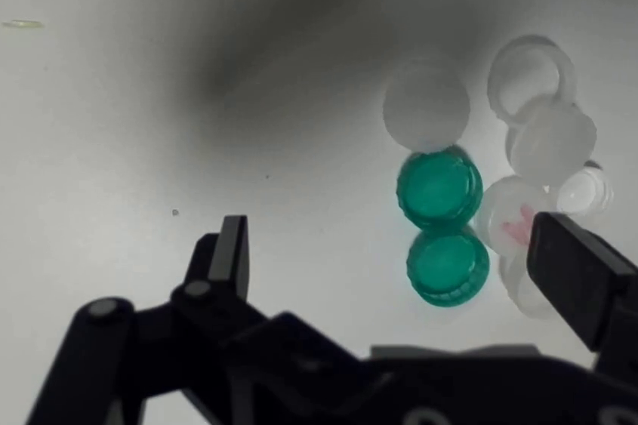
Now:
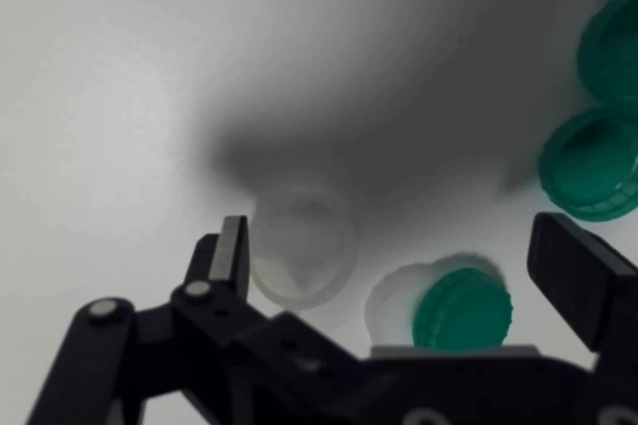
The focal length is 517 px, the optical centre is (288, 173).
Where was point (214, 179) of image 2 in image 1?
hidden
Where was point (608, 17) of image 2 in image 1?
[408, 181]
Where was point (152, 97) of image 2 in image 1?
hidden
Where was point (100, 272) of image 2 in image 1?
out of view
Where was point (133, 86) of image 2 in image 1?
hidden
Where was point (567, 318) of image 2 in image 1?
on the gripper
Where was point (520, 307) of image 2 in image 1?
hidden
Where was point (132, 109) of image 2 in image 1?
hidden
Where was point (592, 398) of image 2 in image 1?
on the gripper
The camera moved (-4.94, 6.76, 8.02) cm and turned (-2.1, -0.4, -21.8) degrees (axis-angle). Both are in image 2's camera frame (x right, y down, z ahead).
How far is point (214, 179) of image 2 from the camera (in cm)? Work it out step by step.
Match in image 1: hidden, so can't triangulate
Depth ≈ 18.5 cm
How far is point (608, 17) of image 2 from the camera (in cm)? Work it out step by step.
Match in image 1: (408, 181)
Lens distortion: small
With the camera's turn undone = (408, 181) rotated by (2.1, 0.4, 21.8) degrees = (404, 207)
Disparity in x = 404 − 608 = -204 px
Pixels from centre = 404 − 288 = 116 px
Depth = (focal length × move right − pixels from centre × move ahead) / disparity = (517 × (-4.94) − 116 × 8.02) / (-204) = (-2553.98 − 930.32) / (-204) = -3484.3 / (-204) = 17.1 cm
